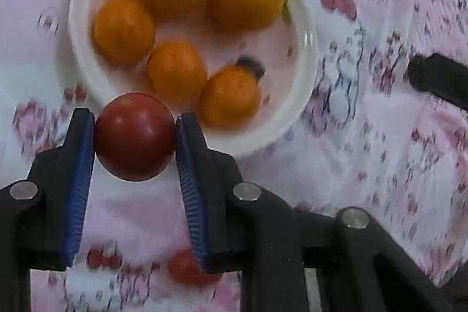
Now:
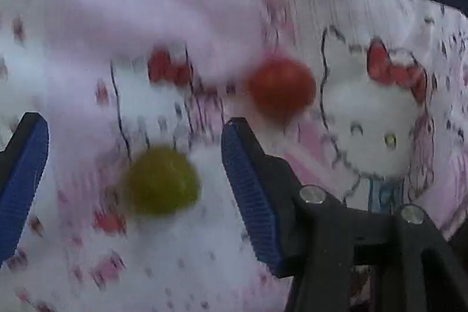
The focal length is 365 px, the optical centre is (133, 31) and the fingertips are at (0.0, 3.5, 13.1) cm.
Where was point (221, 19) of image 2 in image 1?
[146, 218]
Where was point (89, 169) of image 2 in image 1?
out of view
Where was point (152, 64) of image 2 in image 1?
[90, 256]
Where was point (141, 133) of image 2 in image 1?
[83, 303]
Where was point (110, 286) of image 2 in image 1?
out of view
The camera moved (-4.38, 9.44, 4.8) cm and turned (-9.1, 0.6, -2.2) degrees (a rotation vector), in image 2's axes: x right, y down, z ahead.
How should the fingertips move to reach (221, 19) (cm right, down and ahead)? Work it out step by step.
Match in image 1: (146, 218)
Lens distortion: too large to triangulate
Depth by eye ≈ 18.9 cm
Right of the camera = (x − centre x) × depth ÷ focal length = (221 − 133) × 18.9 ÷ 365 = 4.6 cm
Down from the camera = (y − centre y) × depth ÷ focal length = (19 − 31) × 18.9 ÷ 365 = -0.6 cm
Offset = (right, down, depth) − fingertips = (4.6, -0.6, 18.9) − (0.0, 3.5, 13.1) = (4.6, -4.1, 5.8) cm
Between the fingers? no
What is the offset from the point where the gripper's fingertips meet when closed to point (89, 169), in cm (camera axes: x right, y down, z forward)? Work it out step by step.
Match in image 1: out of view, so can't triangulate
Depth by eye ≈ 14.8 cm
Right of the camera ≈ -1.9 cm
Down from the camera ≈ 6.0 cm
Offset = (right, down, depth) − fingertips = (-1.9, 6.0, 14.8) − (0.0, 3.5, 13.1) = (-1.9, 2.5, 1.7) cm
Between the fingers? no
